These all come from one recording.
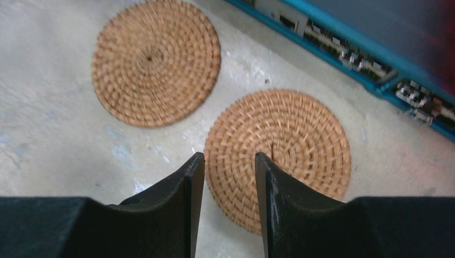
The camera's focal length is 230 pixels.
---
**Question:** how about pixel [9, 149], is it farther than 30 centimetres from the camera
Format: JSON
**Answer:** {"answer": false}

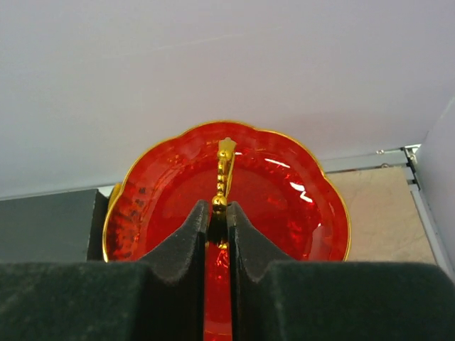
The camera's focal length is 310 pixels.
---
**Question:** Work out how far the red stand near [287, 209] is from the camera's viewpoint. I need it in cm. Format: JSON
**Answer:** {"answer_cm": 20.0}

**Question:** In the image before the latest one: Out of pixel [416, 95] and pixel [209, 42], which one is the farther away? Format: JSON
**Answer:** {"answer": "pixel [209, 42]"}

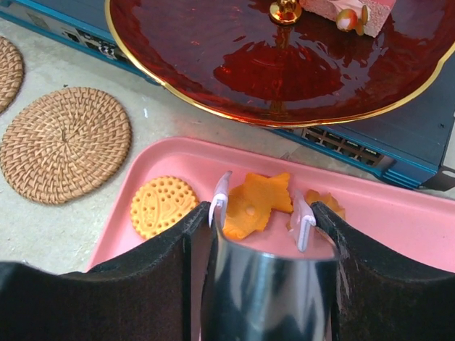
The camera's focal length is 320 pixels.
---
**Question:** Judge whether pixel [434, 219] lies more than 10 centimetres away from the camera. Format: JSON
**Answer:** {"answer": true}

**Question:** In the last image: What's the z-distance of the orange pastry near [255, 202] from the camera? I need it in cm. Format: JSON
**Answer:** {"answer_cm": 21.4}

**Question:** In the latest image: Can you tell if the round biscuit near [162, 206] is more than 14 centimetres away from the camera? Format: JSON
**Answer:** {"answer": true}

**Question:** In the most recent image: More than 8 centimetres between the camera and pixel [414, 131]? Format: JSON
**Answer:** {"answer": true}

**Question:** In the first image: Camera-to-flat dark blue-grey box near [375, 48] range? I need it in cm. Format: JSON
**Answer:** {"answer_cm": 12.4}

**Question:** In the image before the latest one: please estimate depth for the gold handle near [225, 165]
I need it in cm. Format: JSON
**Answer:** {"answer_cm": 14.9}

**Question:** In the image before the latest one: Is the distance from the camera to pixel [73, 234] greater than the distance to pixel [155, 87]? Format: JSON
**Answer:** {"answer": true}

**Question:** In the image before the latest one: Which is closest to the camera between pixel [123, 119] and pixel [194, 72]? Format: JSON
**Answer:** {"answer": "pixel [194, 72]"}

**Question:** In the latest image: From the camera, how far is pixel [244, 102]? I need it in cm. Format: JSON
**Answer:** {"answer_cm": 19.3}

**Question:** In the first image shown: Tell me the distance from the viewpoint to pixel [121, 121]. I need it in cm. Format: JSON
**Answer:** {"answer_cm": 18.2}

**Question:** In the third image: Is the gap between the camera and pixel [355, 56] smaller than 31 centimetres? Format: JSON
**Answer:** {"answer": true}

